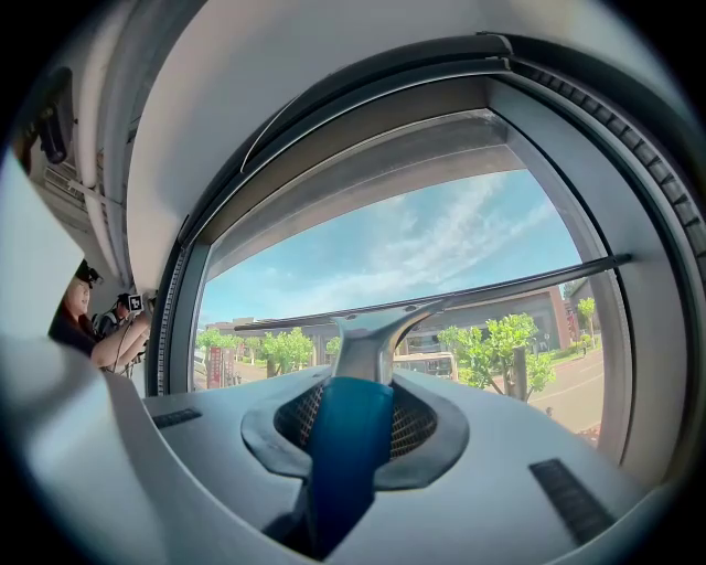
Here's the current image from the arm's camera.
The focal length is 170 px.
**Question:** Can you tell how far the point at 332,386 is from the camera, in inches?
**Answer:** Depth: 2.9 in.

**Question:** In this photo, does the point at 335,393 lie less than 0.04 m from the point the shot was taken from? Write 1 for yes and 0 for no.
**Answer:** 0

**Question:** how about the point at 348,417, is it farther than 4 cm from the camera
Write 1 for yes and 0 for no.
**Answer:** 1

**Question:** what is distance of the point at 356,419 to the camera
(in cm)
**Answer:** Depth: 6.4 cm.

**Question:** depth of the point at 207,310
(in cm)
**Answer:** Close to 40.2 cm.

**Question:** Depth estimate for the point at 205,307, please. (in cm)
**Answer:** 40.8 cm, roughly.

